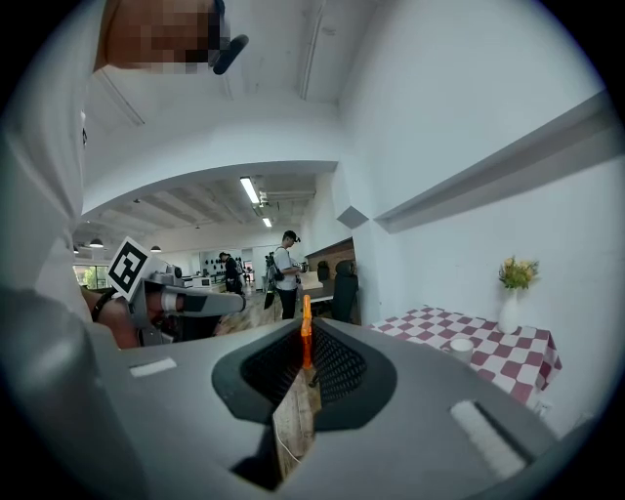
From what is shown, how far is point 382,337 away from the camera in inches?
2.97

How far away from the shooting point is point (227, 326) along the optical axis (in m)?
2.64

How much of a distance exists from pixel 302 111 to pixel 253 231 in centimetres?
479.6

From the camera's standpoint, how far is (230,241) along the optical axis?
539.5 cm

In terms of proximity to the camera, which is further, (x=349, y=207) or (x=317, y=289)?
(x=317, y=289)

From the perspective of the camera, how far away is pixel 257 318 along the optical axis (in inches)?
120.95

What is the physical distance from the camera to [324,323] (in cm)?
10.0

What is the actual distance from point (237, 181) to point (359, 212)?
11.203ft

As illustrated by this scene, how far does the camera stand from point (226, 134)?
1.24 m

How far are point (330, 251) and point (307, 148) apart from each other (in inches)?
87.94

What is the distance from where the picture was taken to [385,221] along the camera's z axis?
49.06 inches

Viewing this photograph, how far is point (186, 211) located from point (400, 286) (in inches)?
248.24

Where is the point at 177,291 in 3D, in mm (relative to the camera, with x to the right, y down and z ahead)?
(-167, 55, 143)

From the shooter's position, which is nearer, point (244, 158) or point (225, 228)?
point (244, 158)

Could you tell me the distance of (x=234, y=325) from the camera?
8.831 feet

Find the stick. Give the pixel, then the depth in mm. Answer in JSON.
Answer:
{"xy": [306, 336], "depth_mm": 97}

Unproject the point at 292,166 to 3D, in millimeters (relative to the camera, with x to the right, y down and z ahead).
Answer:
(-199, -835, 1403)

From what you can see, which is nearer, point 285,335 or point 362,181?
point 285,335
